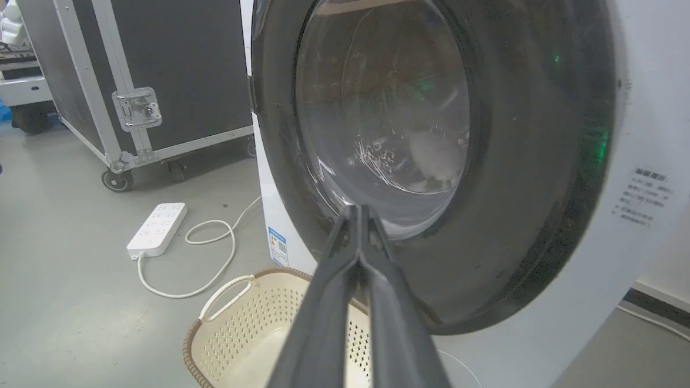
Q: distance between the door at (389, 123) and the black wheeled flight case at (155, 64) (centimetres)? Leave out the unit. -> 90.3
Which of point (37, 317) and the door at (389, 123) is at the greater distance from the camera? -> point (37, 317)
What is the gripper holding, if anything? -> Nothing that can be seen
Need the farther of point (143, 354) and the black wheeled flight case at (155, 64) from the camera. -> black wheeled flight case at (155, 64)
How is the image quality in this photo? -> The scene is evenly lit and mostly clear, though the gripper up close looks a bit blurry.
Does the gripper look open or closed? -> Closed, or nearly so
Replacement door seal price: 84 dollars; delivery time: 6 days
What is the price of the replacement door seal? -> 84 dollars
